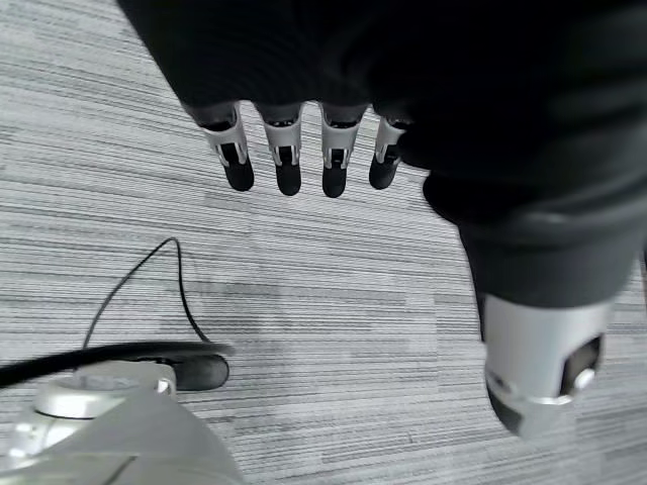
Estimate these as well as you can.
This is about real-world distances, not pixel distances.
Input: Please determine how far apart the point at (397, 359) and the point at (245, 157) are. Tell me briefly.
Output: About 0.681 m, straight-line.
Input: How far into the scene is the point at (245, 157), counting from the camera? Tell me briefly.
Output: Around 0.162 m.
Input: Relative to the camera, is the point at (397, 359) farther off than the point at (72, 330)? Answer yes or no.
Output: yes
Input: Tell me how far it is between the point at (350, 428) and the point at (72, 330). Answer in a sentence.
Output: It's about 0.560 m.
Input: How far off is the point at (494, 347) from whoever took this picture? Answer in a sentence.
Output: It's about 0.068 m away.
Input: what is distance of the point at (575, 243) to the camera
Tell me briefly.
Output: Depth: 0.040 m.
Input: What is the direct line distance between the point at (575, 243) and the point at (22, 458)? Tell me briefly.
Output: Close to 0.333 m.
